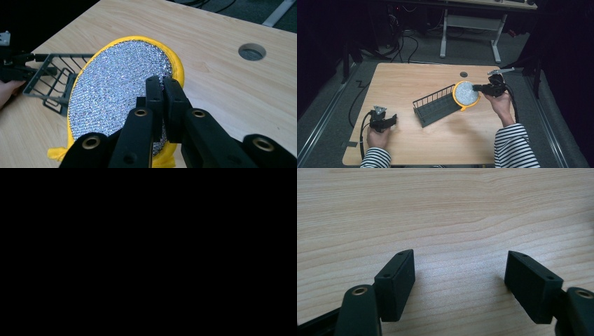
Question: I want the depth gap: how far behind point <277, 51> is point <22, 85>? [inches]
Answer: 4.4 inches

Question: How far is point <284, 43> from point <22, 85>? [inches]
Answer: 24.8 inches

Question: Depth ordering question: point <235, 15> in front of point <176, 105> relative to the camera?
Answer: No

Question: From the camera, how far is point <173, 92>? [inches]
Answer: 3.4 inches

